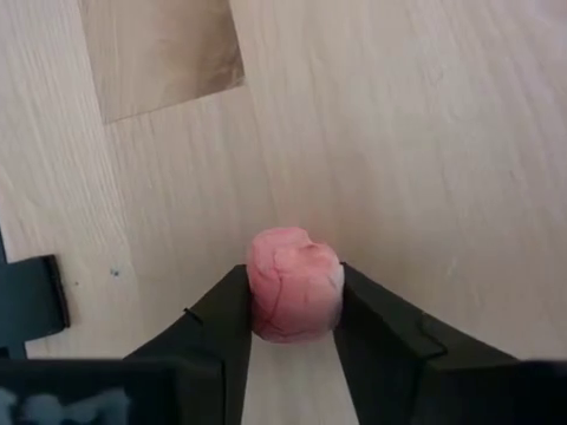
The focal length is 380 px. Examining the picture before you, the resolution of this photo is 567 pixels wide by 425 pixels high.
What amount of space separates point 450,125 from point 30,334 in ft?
0.405

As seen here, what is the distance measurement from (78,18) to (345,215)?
9.1 cm

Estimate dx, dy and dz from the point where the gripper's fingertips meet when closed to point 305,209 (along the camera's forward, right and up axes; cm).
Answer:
(-1.1, 0.4, 2.0)

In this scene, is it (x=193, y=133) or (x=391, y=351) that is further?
(x=193, y=133)

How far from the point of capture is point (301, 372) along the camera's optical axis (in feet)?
0.323

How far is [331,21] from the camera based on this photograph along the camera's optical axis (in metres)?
0.098

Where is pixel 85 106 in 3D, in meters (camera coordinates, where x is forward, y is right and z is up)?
(0.101, -0.055, 0.029)

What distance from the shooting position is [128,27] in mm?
100

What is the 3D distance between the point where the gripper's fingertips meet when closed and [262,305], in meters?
0.027

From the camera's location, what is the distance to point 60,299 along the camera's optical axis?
10.2 cm

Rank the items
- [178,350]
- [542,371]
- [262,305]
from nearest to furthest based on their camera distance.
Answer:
[542,371], [178,350], [262,305]

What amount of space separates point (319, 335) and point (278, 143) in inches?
1.89

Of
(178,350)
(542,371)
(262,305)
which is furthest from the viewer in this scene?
(262,305)

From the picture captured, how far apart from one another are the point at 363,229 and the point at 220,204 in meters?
0.037

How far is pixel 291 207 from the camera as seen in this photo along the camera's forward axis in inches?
3.88

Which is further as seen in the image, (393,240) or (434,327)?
(393,240)

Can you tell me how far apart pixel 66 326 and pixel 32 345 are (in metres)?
0.013

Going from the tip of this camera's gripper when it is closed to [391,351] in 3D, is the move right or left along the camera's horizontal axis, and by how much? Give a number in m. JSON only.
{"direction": "right", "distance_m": 0.017}

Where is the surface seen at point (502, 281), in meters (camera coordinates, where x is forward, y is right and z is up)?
(0.097, 0.053, -0.017)

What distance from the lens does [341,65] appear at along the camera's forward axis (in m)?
0.098

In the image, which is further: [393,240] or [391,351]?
[393,240]

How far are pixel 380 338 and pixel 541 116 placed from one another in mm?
67

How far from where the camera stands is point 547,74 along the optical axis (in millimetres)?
95

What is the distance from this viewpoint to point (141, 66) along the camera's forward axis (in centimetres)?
10.0

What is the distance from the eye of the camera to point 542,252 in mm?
96

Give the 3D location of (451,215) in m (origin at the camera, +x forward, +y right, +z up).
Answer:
(0.097, 0.041, -0.001)

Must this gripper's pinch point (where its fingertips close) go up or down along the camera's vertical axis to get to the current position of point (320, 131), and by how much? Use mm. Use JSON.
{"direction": "up", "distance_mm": 40}
